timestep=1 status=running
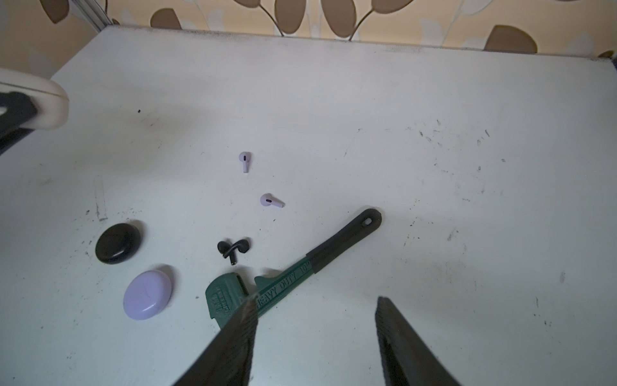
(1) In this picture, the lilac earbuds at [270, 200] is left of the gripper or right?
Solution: left
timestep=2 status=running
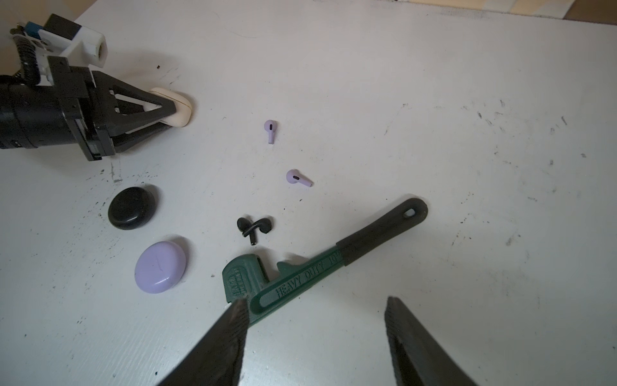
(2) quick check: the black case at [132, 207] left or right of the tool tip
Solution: left
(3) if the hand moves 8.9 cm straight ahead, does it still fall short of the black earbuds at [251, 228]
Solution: yes
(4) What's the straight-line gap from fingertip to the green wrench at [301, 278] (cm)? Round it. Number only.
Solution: 12
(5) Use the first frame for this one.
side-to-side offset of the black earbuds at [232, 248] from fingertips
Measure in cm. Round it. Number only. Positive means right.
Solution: -10
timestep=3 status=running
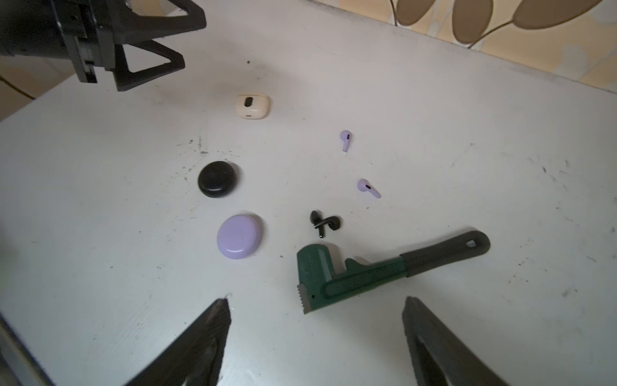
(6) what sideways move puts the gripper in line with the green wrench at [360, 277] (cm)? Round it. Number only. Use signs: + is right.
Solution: 5
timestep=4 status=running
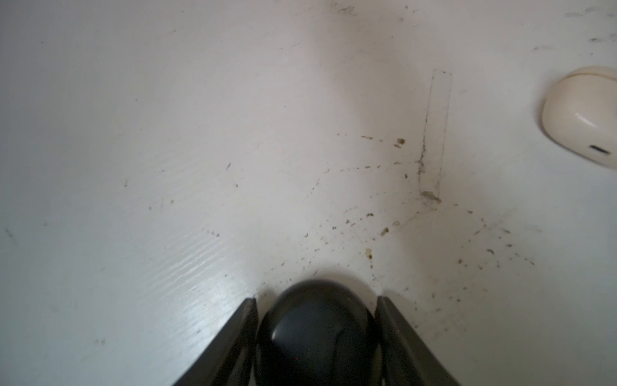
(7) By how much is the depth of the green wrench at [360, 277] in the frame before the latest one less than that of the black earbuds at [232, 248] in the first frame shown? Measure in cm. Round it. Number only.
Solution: 4
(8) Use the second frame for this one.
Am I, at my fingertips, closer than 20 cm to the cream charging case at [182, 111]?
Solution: no
